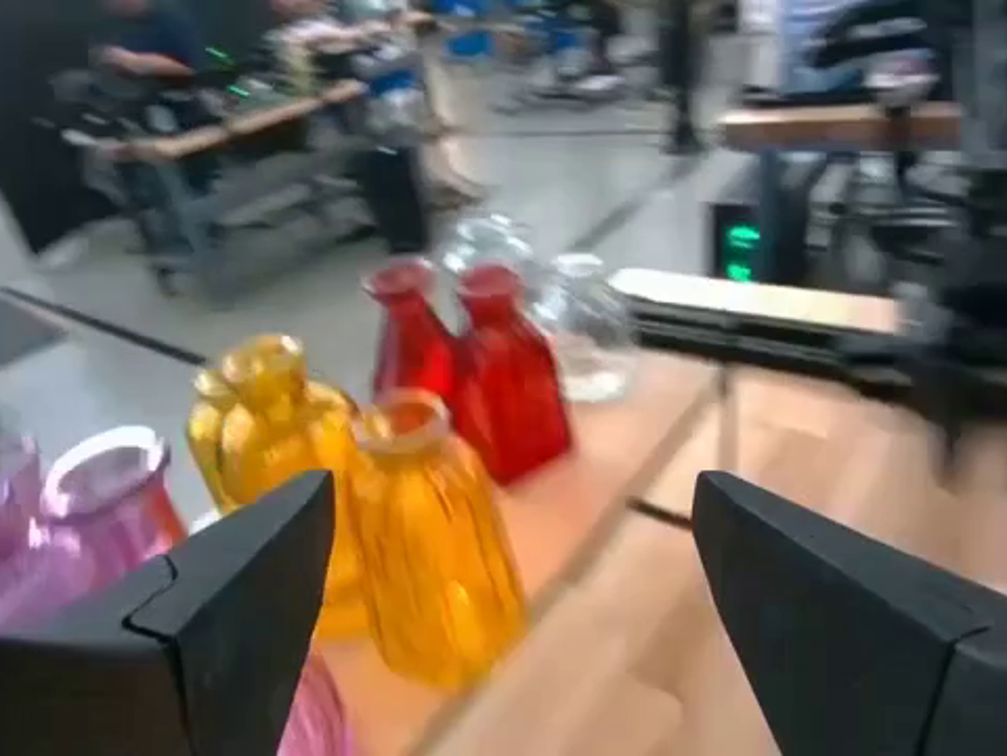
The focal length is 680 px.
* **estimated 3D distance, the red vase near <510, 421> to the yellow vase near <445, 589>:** 124 millimetres
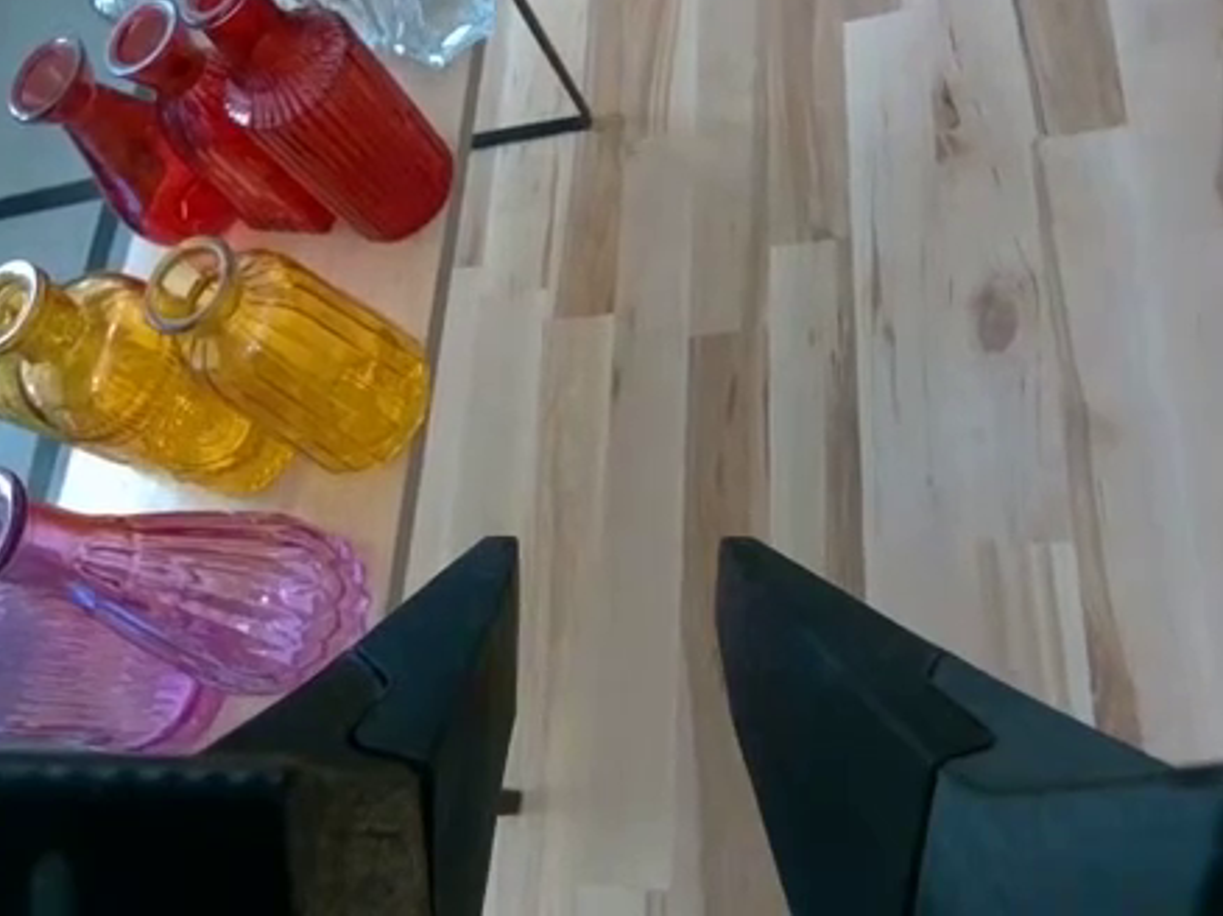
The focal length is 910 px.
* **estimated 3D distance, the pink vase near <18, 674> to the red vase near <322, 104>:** 225 millimetres
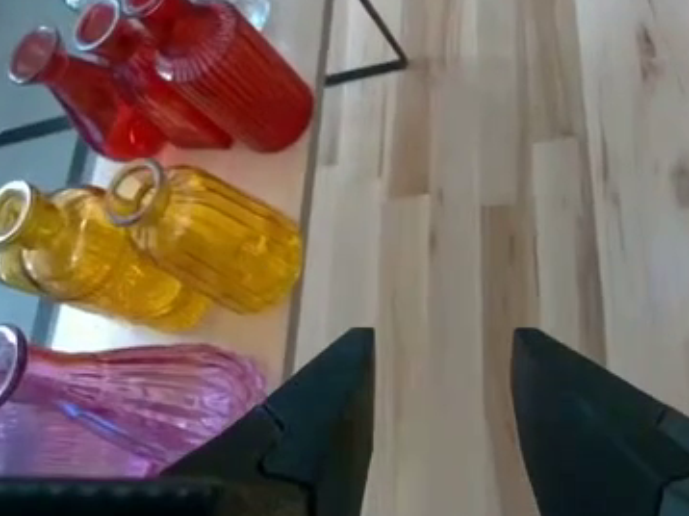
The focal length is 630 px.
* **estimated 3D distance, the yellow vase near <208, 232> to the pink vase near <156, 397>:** 84 millimetres
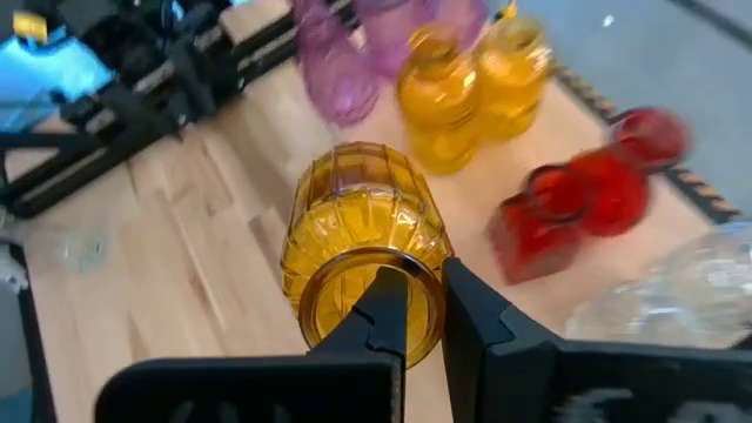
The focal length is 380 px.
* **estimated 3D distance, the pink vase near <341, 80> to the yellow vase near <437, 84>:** 161 millimetres
